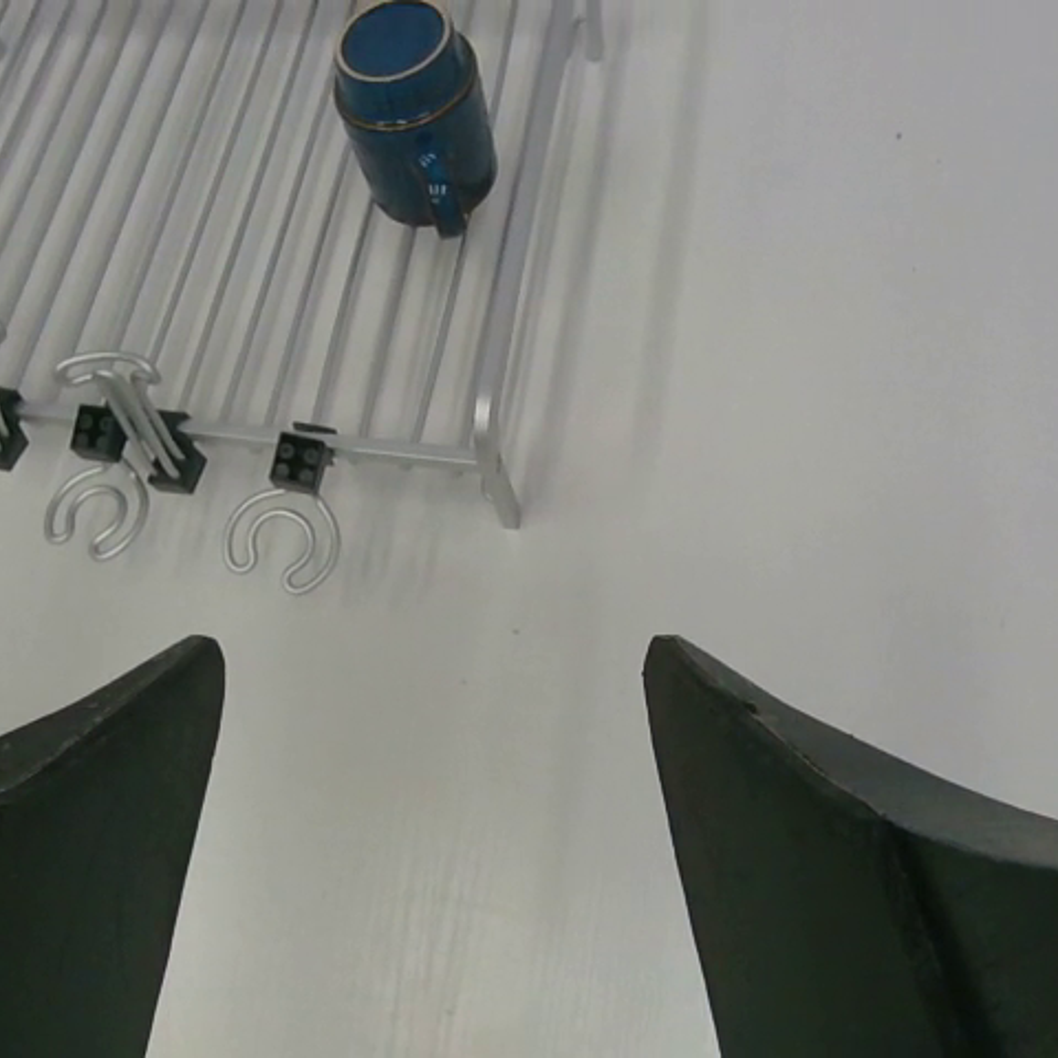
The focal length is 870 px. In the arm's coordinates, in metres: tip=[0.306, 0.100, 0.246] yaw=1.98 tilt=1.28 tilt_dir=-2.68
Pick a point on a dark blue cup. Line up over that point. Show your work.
Dark blue cup: pixel (406, 89)
Spot straight below the gripper: (534, 803)
Gap right in the picture ≈ -0.031 m
Gap up in the picture ≈ 0.267 m
Picture right, in the arm's axes = (cos(yaw), sin(yaw)) = (cos(1.98), sin(1.98)) = (-0.398, 0.917)
Picture up, in the arm's axes = (-sin(yaw), cos(yaw)) = (-0.917, -0.398)
Move = gap right × picture right + gap up × picture up = -0.031 × (-0.398, 0.917) + 0.267 × (-0.917, -0.398) = (-0.233, -0.135) m
Target = tip + move = (0.306, 0.100) + (-0.233, -0.135) = (0.073, -0.035) m
Length of the move = √((-0.233)² + (-0.135)²) = 0.269 m
Lined up to begin with (within 0.02 m)? 0.269 ≥ 0.02, so no
